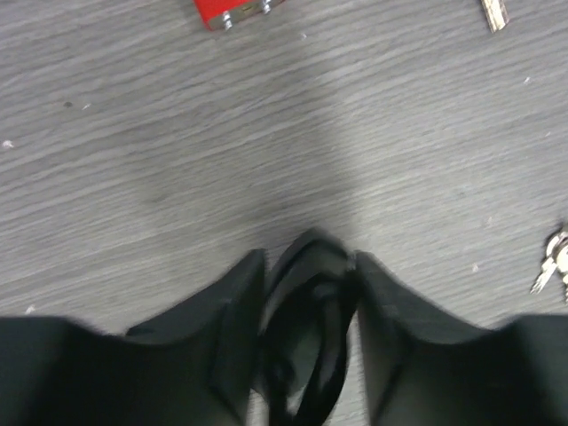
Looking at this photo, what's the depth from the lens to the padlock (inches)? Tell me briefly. From the lens, the padlock is about 5.7in away.
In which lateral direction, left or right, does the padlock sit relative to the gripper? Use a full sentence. Aligning the TCP with the padlock requires a shift to the left.
